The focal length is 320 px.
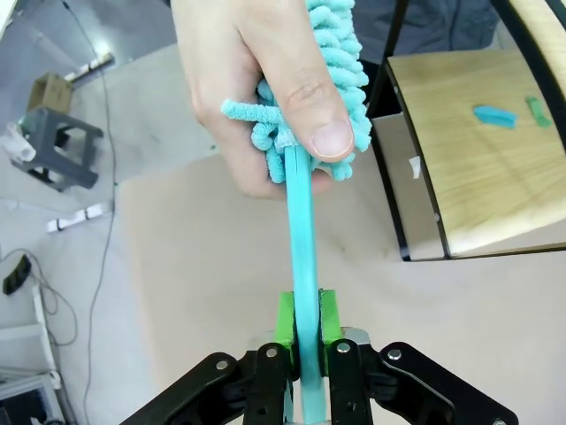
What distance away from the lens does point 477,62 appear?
0.271m

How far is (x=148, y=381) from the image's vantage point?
1.269 m

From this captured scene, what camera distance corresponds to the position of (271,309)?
416 millimetres

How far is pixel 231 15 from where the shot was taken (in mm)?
108

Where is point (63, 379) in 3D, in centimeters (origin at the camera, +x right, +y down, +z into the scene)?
(-122.4, 88.5, 129.6)

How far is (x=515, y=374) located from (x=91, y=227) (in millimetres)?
1707

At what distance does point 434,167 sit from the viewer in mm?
261

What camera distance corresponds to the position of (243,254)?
430mm

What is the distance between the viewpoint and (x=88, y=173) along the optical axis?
4.647ft

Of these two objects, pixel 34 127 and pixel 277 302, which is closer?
pixel 277 302

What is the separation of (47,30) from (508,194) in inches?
103.42

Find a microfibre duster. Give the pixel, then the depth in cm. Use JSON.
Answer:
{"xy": [300, 221], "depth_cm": 12.3}

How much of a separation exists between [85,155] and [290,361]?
1.708 metres

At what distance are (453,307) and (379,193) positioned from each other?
0.625 ft

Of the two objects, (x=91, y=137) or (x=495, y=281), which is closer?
(x=495, y=281)

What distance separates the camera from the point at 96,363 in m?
1.300

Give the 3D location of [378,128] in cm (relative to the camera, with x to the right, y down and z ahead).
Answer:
(13.3, -12.8, 43.7)

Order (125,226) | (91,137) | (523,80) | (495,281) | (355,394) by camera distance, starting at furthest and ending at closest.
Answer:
(91,137) → (125,226) → (495,281) → (523,80) → (355,394)
